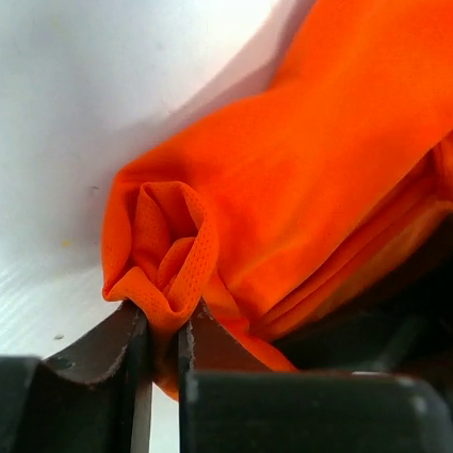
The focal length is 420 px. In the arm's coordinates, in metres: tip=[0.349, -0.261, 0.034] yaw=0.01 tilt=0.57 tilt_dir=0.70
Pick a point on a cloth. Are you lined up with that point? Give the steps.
Cloth: pixel (168, 270)
Spot straight below the gripper: (147, 255)
Offset right in the picture ≈ -0.006 m, after correcting for the viewing angle (in raw pixels, the point is right of the landing spot)
Offset up in the picture ≈ 0.018 m, after correcting for the viewing angle (in raw pixels, the point is below the landing spot)
Picture right, in the arm's axes = (cos(yaw), sin(yaw)) = (cos(0.01), sin(0.01)) = (1.000, 0.010)
Picture up, in the arm's axes = (-sin(yaw), cos(yaw)) = (-0.010, 1.000)
Move = offset right × picture right + offset up × picture up = -0.006 × (1.000, 0.010) + 0.018 × (-0.010, 1.000) = (-0.006, 0.018) m
New position = tip + move = (0.349, -0.261) + (-0.006, 0.018) = (0.343, -0.243) m
Distance to move = √((-0.006)² + 0.018²) = 0.019 m
Lined up (within 0.02 m)? 0.019 < 0.02, so yes
